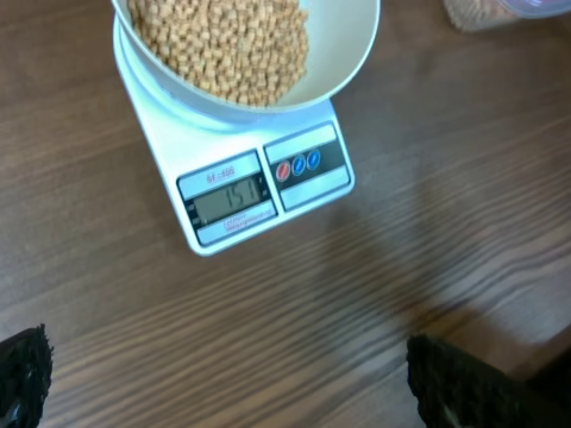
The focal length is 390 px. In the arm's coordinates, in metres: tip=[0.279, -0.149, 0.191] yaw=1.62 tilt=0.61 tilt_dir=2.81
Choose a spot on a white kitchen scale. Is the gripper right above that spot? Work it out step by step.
White kitchen scale: pixel (252, 172)
Going straight down, the gripper lands at: (167, 287)
Gap right in the image ≈ 0.059 m
Gap up in the image ≈ 0.087 m
Image right, in the arm's axes = (cos(yaw), sin(yaw)) = (cos(1.62), sin(1.62)) = (-0.049, 0.999)
Image up, in the arm's axes = (-sin(yaw), cos(yaw)) = (-0.999, -0.049)
Move = gap right × image right + gap up × image up = 0.059 × (-0.049, 0.999) + 0.087 × (-0.999, -0.049) = (-0.090, 0.055) m
Goal = tip + move = (0.279, -0.149) + (-0.090, 0.055) = (0.189, -0.094) m
Length of the move = √((-0.090)² + 0.055²) = 0.105 m
Lined up (within 0.02 m)? 0.105 ≥ 0.02, so no
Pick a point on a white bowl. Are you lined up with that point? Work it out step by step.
White bowl: pixel (342, 24)
Going straight down, the gripper lands at: (167, 287)
Gap right in the image ≈ 0.106 m
Gap up in the image ≈ 0.183 m
Image right, in the arm's axes = (cos(yaw), sin(yaw)) = (cos(1.62), sin(1.62)) = (-0.049, 0.999)
Image up, in the arm's axes = (-sin(yaw), cos(yaw)) = (-0.999, -0.049)
Move = gap right × image right + gap up × image up = 0.106 × (-0.049, 0.999) + 0.183 × (-0.999, -0.049) = (-0.188, 0.097) m
Goal = tip + move = (0.279, -0.149) + (-0.188, 0.097) = (0.091, -0.052) m
Length of the move = √((-0.188)² + 0.097²) = 0.212 m
Lined up (within 0.02 m)? 0.212 ≥ 0.02, so no
